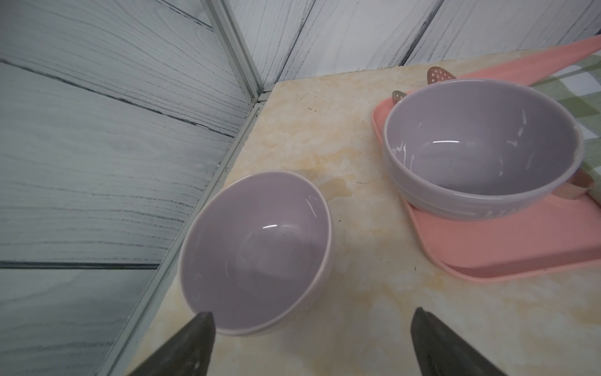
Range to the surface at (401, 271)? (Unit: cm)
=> The depth is 16.5 centimetres.
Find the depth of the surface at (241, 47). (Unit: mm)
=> It's 350 millimetres away.
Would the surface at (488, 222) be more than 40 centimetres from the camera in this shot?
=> No.
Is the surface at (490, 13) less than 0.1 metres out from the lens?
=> No.
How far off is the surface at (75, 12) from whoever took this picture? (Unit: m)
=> The surface at (75, 12) sits about 0.210 metres away.
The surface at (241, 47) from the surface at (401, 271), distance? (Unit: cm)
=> Roughly 39.1 centimetres in a straight line.
